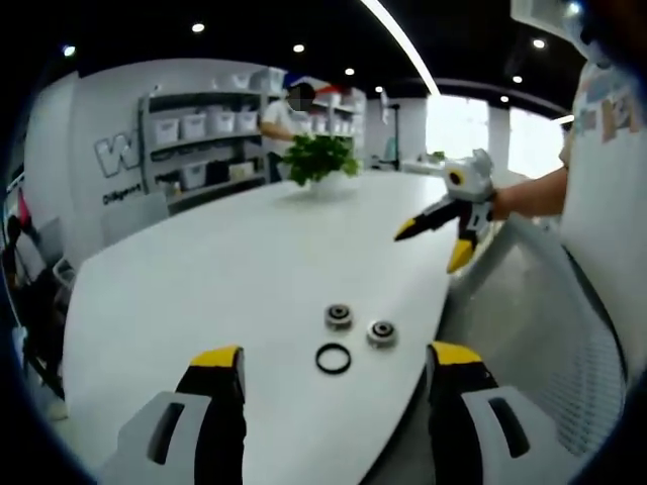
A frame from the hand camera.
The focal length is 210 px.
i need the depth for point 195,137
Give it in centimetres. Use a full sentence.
From where the picture was taken, point 195,137 is about 162 cm away.
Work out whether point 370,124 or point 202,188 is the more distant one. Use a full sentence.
Of point 370,124 and point 202,188, the one with the larger depth is point 370,124.
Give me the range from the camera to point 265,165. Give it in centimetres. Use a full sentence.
The camera is separated from point 265,165 by 269 cm.
